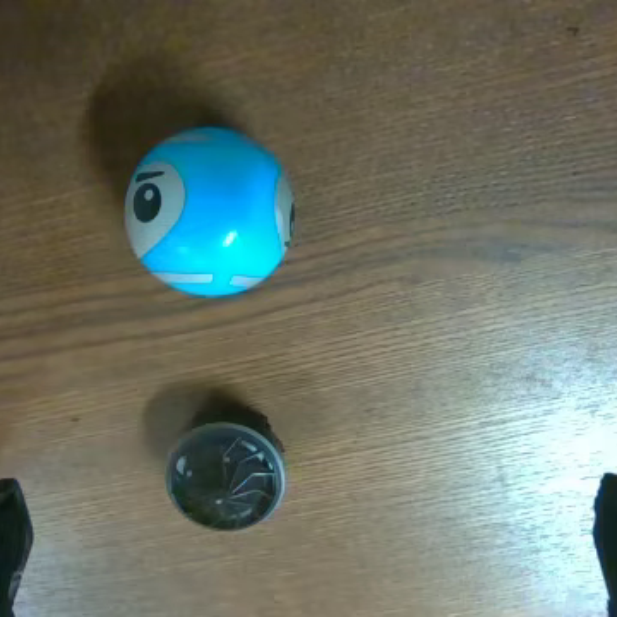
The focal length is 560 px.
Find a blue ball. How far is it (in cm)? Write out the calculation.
Position in the image: (208, 194)
Edge pixels: (125, 212), (293, 212)
Apparent span = 293 - 125 = 168 px
Physical span ≈ 5.7 cm
Depth = focal length × physical span / apparent span = 560 × 5.7 / 168 = 19.0 cm
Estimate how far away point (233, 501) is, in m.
0.241
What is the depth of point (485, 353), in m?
0.249
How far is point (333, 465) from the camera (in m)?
0.263
